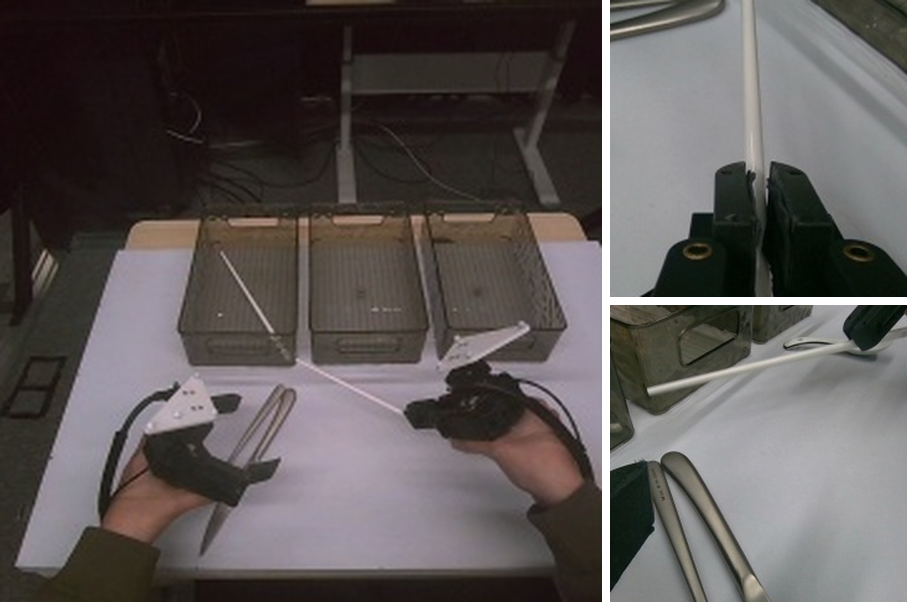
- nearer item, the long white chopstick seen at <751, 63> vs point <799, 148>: long white chopstick seen at <751, 63>
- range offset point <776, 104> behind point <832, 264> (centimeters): 13.5
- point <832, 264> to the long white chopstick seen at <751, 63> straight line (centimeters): 8.1
